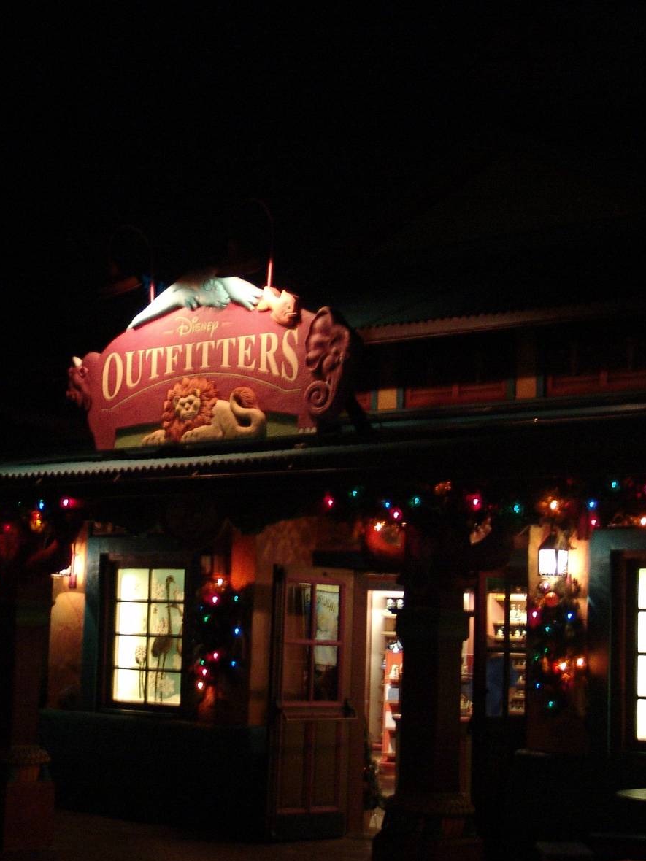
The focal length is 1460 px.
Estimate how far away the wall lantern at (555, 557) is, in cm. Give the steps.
Edges: (553, 532), (553, 577)
Real span ≈ 33.6 cm
Span in pixels = 577 - 532 = 45 px
Distance = focal length · real span / span in pixels = 1460 · 33.6 / 45 = 1090.1 cm
